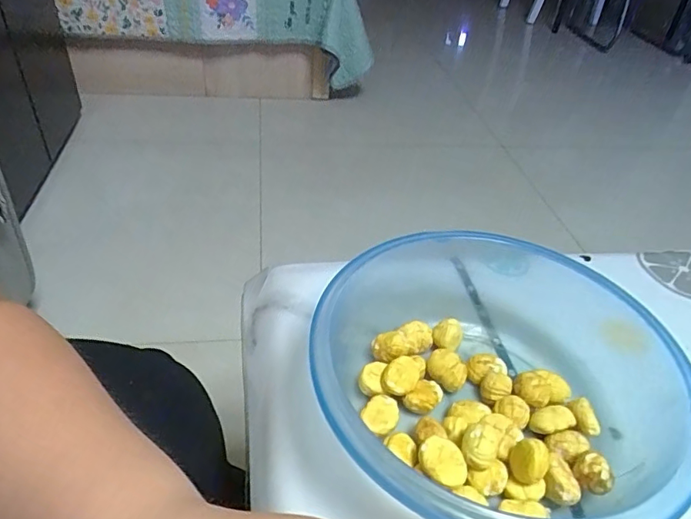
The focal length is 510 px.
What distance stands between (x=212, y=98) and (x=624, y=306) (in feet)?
5.616

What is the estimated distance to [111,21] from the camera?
5.347 ft

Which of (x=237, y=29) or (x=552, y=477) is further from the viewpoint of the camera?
(x=237, y=29)

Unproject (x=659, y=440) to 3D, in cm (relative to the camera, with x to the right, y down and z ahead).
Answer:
(17.6, 10.1, 28.4)

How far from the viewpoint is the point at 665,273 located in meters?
0.488

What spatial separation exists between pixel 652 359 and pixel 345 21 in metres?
1.700

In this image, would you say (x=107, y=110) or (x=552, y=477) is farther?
(x=107, y=110)

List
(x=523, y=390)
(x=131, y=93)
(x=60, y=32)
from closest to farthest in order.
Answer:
(x=523, y=390), (x=60, y=32), (x=131, y=93)

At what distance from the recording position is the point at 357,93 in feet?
6.329

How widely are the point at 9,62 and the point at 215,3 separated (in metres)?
0.708

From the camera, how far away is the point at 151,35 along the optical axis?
1679mm

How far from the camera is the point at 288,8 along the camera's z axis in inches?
68.48

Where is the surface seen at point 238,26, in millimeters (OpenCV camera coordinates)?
(-359, -785, 1714)

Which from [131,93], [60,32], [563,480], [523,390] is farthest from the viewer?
[131,93]

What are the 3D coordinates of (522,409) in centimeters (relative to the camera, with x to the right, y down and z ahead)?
(11.5, 9.8, 33.1)

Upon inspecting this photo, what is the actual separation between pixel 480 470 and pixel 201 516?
17.2cm

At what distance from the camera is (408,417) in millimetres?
345

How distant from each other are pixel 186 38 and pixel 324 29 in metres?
0.469

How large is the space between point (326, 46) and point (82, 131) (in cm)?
86.6

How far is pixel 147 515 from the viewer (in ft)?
0.600

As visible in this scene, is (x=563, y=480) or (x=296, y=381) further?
(x=296, y=381)

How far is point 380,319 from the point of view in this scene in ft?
1.349

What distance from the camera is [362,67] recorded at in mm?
1910
